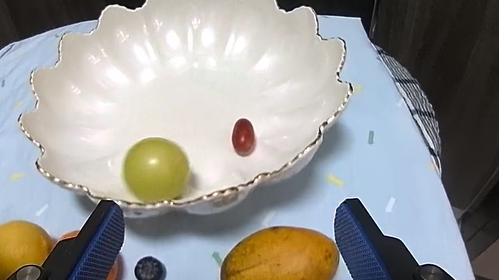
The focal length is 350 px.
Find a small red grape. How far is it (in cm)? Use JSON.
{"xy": [244, 133], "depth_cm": 28.7}
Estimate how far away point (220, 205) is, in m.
0.211
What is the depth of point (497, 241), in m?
0.464
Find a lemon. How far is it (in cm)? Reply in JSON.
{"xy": [16, 244], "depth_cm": 19.2}
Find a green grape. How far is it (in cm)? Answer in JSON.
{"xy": [156, 166], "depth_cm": 22.6}
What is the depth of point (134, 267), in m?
0.220
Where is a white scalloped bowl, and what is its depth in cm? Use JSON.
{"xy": [175, 67], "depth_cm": 38.1}
